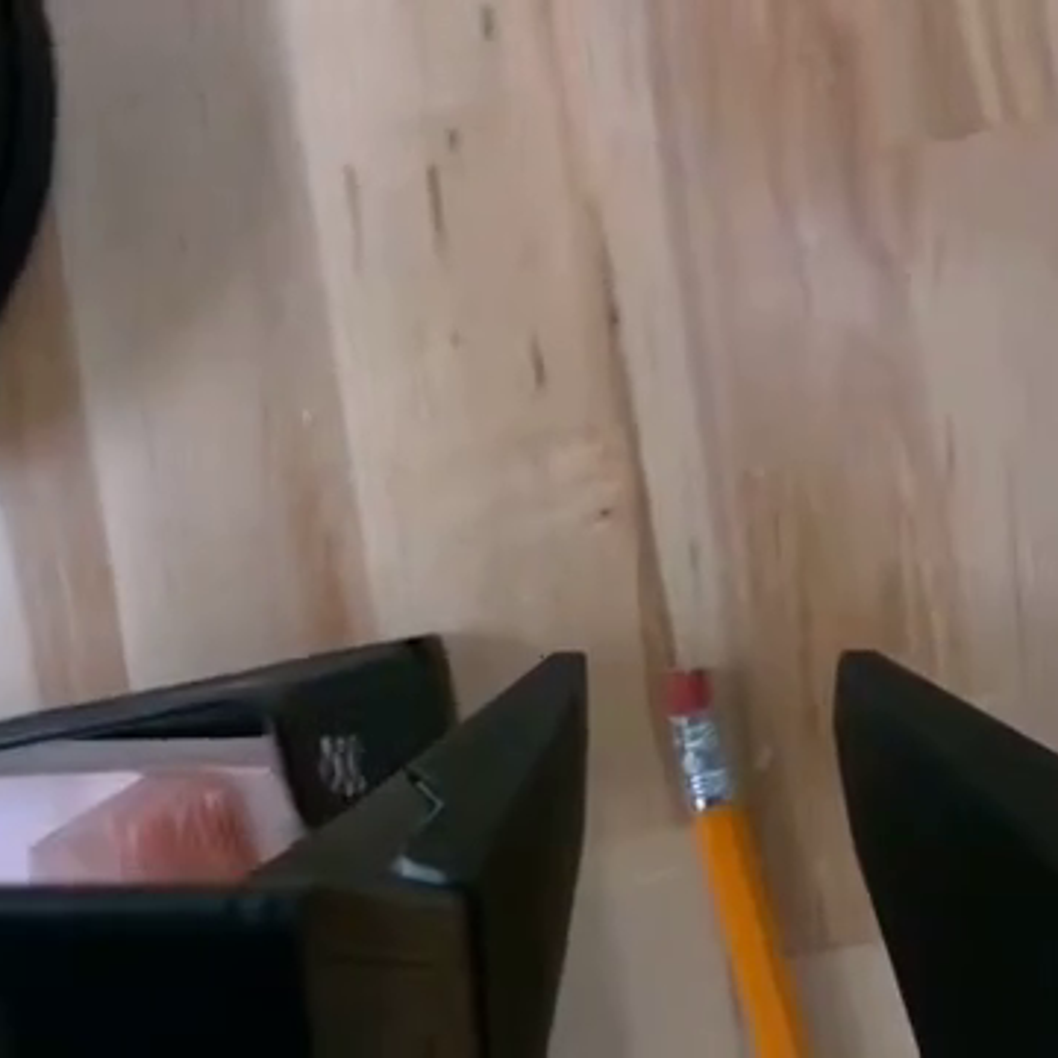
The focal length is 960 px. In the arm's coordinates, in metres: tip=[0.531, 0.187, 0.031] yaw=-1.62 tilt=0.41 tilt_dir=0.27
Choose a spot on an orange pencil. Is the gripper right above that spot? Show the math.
Orange pencil: pixel (724, 877)
Going straight down, the gripper lands at: (743, 673)
Offset right in the image ≈ -0.004 m
Offset up in the image ≈ -0.028 m
Image right, in the arm's axes = (cos(yaw), sin(yaw)) = (cos(-1.62), sin(-1.62)) = (-0.049, -0.999)
Image up, in the arm's axes = (-sin(yaw), cos(yaw)) = (0.999, -0.049)
Move = offset right × image right + offset up × image up = -0.004 × (-0.049, -0.999) + (-0.028) × (0.999, -0.049) = (-0.028, 0.005) m
Goal = tip + move = (0.531, 0.187) + (-0.028, 0.005) = (0.503, 0.192) m
Length of the move = √((-0.028)² + 0.005²) = 0.028 m
Lined up (within 0.02 m)? 0.028 ≥ 0.02, so no
